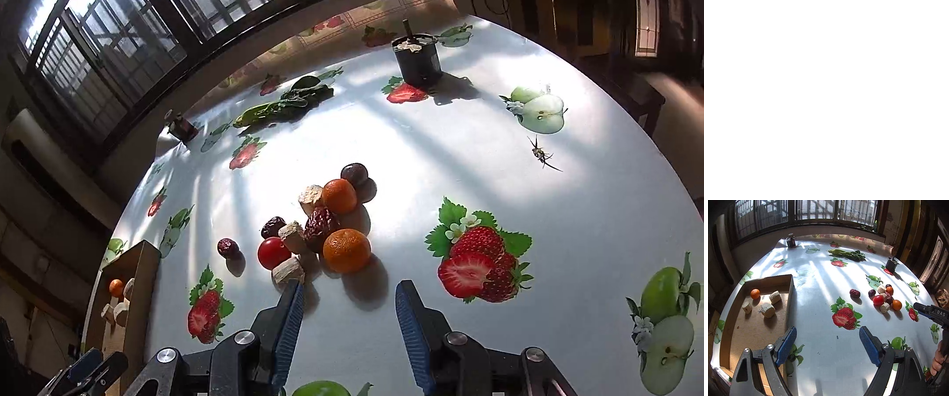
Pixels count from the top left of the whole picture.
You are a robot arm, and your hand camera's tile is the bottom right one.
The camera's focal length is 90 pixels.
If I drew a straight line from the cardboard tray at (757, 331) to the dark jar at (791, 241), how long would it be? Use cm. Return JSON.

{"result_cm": 57.1}

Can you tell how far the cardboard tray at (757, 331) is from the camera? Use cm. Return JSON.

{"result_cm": 17.0}

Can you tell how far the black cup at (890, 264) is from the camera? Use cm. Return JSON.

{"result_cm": 37.0}

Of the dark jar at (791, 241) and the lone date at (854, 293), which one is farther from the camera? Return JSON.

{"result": "dark jar"}

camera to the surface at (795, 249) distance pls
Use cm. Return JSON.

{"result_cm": 48.1}

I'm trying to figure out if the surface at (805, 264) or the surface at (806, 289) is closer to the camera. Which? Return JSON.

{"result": "surface at (806, 289)"}

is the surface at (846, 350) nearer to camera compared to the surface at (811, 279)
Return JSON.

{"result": true}

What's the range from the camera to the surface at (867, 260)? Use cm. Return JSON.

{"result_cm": 43.4}

